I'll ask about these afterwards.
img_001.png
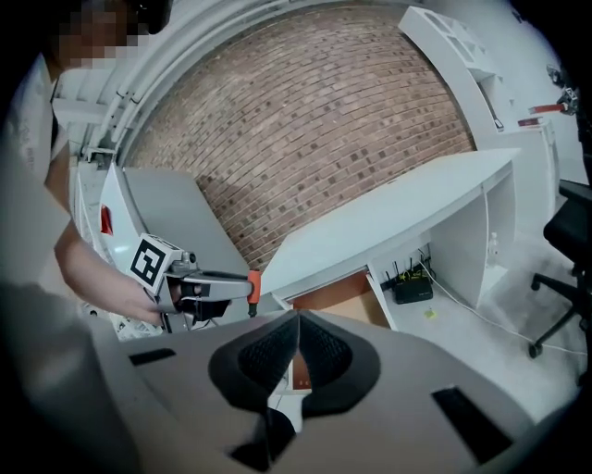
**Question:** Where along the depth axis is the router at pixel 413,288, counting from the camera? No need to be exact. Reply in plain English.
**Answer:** Maybe 76 cm.

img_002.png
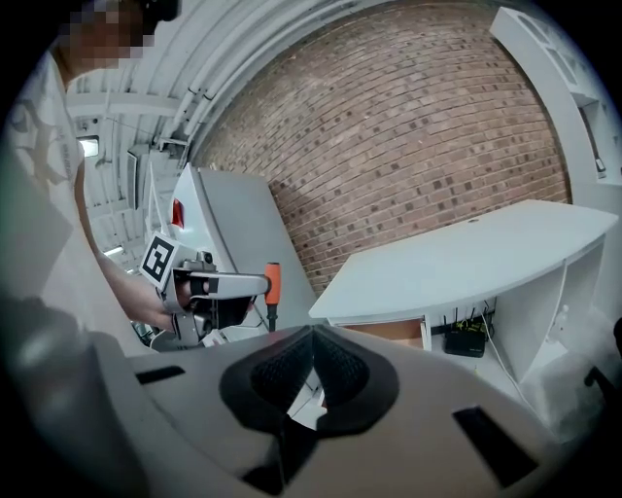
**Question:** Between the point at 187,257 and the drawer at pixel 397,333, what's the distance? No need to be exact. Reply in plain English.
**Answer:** Best guess: 60 cm.

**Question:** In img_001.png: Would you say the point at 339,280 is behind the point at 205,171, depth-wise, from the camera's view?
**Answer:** no

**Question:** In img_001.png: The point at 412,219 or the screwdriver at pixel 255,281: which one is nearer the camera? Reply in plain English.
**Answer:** Closer: the screwdriver at pixel 255,281

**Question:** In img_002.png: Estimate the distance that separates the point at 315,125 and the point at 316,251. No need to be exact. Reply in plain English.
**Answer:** Around 86 cm, point to point.

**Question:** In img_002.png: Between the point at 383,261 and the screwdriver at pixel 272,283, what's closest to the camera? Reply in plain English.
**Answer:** The screwdriver at pixel 272,283, by the look of it.

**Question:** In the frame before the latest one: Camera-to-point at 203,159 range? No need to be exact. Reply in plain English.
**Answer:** It's roughly 82 cm from the lens.

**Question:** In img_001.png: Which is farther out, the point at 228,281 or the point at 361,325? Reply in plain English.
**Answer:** The point at 228,281 sits farther back.

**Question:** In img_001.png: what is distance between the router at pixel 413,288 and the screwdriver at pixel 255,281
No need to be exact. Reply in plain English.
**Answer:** I get 104 cm.

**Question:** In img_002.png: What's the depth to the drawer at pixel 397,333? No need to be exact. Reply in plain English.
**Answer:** Approximately 43 cm.

